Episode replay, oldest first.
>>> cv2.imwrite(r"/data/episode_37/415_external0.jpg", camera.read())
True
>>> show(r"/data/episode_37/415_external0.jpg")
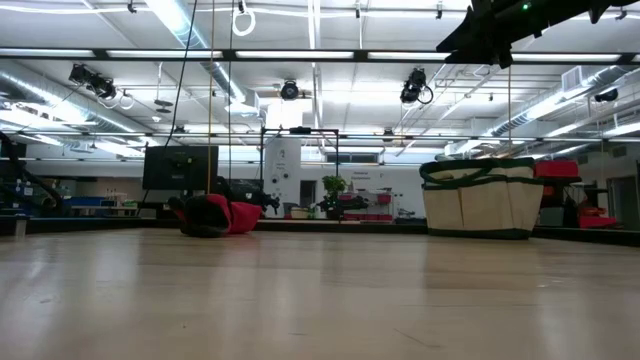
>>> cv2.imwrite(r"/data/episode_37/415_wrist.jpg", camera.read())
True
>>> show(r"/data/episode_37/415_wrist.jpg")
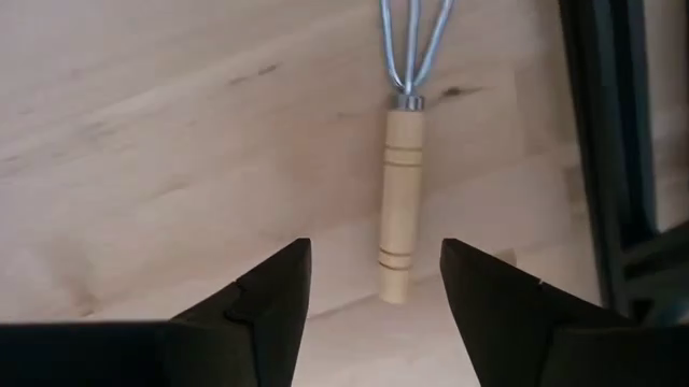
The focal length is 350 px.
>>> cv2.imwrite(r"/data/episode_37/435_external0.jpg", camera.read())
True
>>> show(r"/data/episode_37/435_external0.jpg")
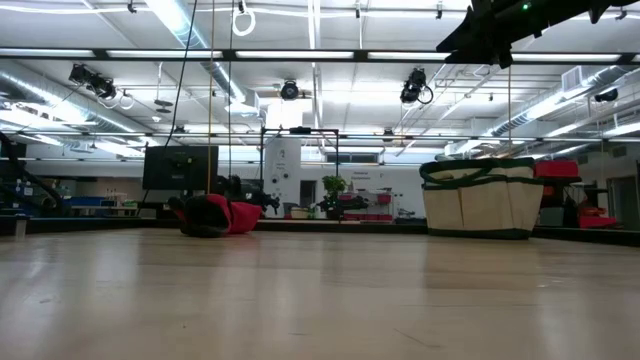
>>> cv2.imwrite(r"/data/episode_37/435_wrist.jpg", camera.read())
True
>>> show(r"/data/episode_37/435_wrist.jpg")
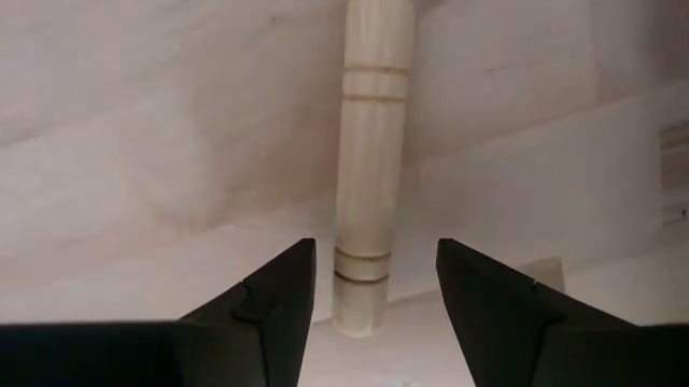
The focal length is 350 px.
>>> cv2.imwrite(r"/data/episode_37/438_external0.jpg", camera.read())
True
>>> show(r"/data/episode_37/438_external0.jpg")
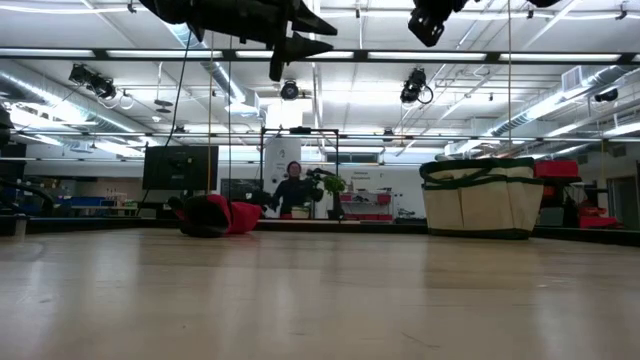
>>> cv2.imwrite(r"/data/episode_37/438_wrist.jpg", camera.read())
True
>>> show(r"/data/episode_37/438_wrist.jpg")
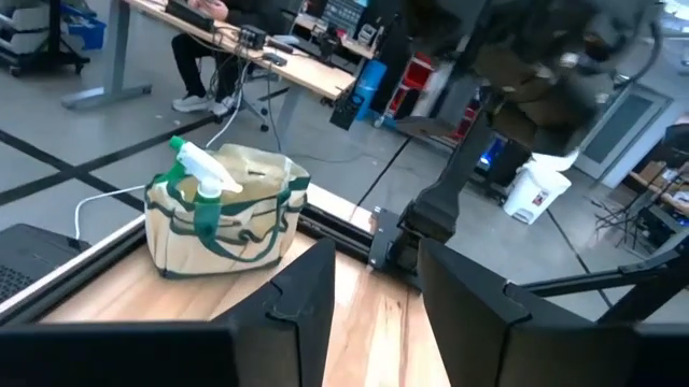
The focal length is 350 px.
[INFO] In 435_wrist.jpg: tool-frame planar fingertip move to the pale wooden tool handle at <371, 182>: Left: 0.003 metres / up: 0.026 metres
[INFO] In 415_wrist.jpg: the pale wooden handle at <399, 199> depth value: 0.163 metres
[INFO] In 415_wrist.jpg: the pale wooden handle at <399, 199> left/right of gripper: Right
